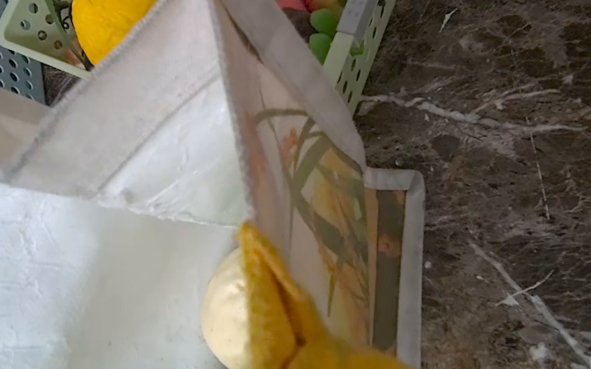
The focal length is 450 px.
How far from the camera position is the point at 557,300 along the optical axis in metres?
0.250

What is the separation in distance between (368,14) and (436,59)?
0.081 m

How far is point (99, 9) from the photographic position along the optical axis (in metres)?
0.257

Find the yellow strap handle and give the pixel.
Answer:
[295, 357]

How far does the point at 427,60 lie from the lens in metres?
0.303

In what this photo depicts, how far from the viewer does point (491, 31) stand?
29.2 centimetres

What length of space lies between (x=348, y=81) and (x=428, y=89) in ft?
0.181

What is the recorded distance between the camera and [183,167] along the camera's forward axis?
152 mm

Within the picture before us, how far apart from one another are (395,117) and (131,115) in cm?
21.1

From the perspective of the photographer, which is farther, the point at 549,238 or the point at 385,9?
the point at 385,9

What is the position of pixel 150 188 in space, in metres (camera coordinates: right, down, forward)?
(-0.051, 0.001, 0.159)

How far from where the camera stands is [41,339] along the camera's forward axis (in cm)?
21.6

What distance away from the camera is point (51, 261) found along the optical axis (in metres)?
0.205

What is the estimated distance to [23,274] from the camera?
0.199m

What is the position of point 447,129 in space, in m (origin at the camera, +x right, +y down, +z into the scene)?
(0.097, -0.034, 0.290)

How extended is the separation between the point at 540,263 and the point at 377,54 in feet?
0.529

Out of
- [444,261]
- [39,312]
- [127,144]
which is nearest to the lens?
[127,144]

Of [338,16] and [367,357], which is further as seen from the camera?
[338,16]
